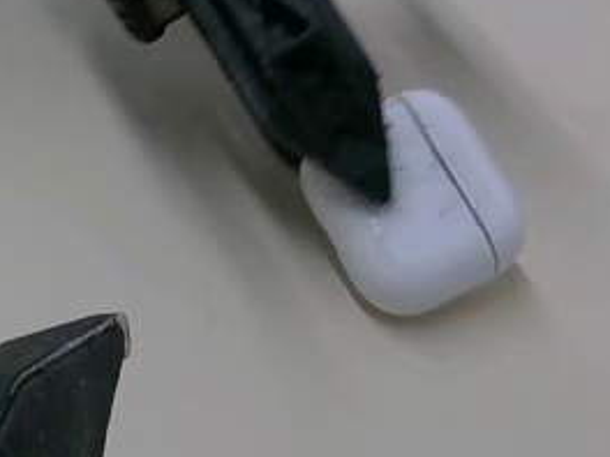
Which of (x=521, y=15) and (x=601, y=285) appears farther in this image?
(x=521, y=15)

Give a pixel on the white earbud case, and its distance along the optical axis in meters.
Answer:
(423, 234), 0.215 meters

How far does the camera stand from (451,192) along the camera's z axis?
221 mm

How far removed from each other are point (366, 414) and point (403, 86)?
0.398 feet

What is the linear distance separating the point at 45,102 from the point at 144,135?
0.092 feet

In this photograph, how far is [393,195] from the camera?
220mm

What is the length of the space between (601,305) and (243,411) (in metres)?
0.096

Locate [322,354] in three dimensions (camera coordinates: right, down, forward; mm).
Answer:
(4, 28, 203)

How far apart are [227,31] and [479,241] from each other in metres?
0.079

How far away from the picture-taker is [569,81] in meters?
0.296

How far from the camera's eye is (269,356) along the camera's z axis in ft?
0.660

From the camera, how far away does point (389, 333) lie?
8.23 inches

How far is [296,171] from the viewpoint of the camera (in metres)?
0.242

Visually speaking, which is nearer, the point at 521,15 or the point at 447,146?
the point at 447,146

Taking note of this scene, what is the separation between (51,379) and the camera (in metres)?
0.081

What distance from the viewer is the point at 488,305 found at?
0.719 ft

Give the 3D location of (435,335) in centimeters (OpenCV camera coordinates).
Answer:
(3.1, 2.5, 21.0)
